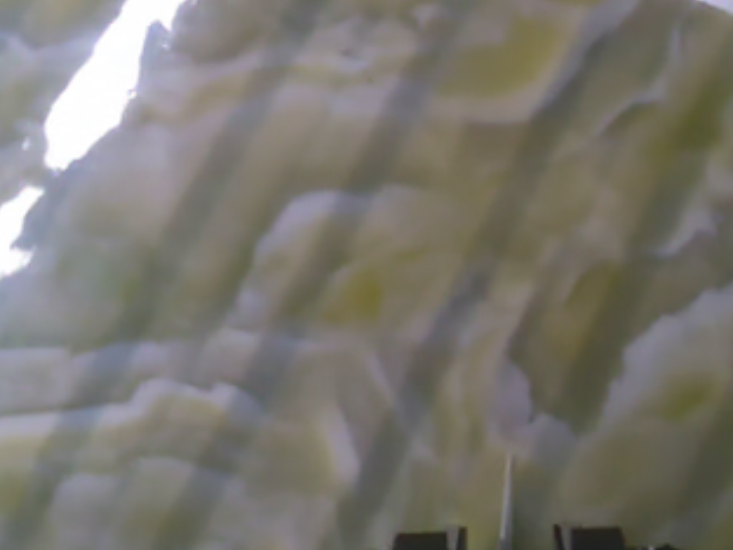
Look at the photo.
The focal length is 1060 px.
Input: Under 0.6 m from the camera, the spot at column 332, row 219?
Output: Yes.
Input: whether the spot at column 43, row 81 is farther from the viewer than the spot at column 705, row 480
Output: Yes.
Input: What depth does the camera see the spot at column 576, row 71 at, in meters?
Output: That's 0.295 m.
